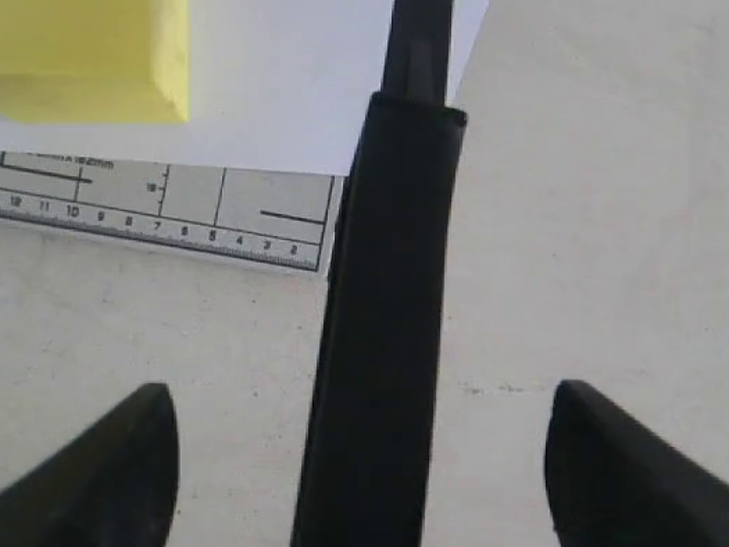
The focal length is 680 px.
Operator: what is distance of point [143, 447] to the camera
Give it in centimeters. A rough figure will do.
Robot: Roughly 10 centimeters from the viewpoint.
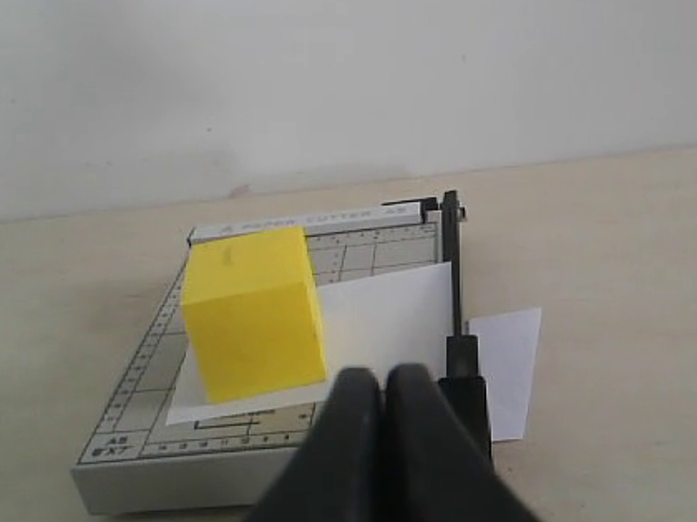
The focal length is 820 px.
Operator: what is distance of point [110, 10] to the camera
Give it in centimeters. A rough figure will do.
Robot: Roughly 65 centimeters from the viewpoint.
